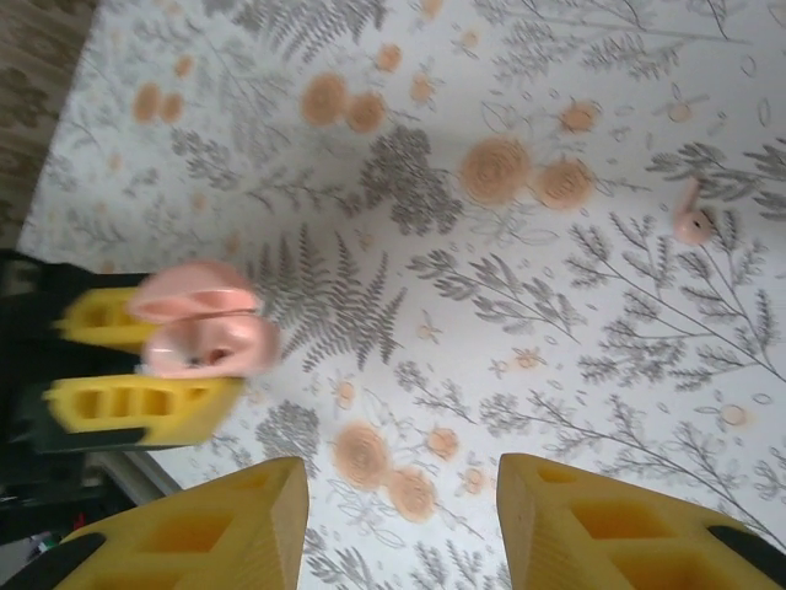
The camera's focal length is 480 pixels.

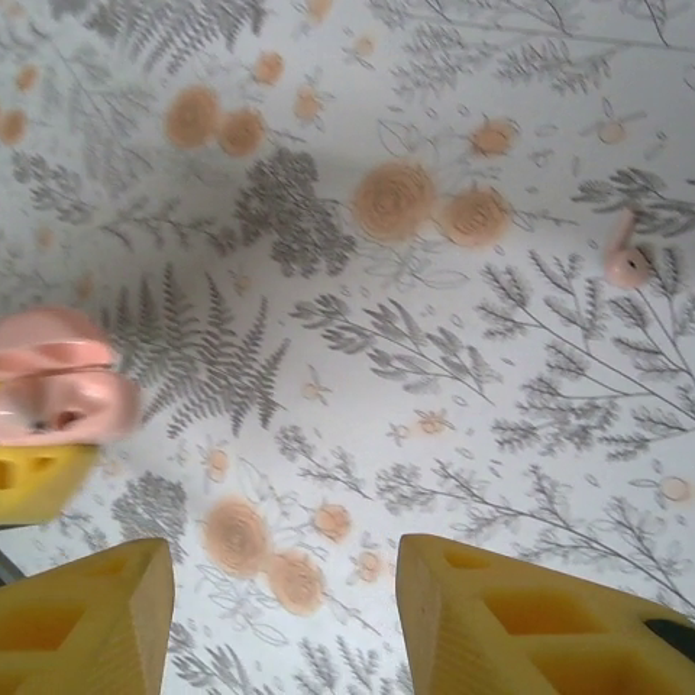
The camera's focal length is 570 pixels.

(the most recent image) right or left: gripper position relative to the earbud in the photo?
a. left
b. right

a

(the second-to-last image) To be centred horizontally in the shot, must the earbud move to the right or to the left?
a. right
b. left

b

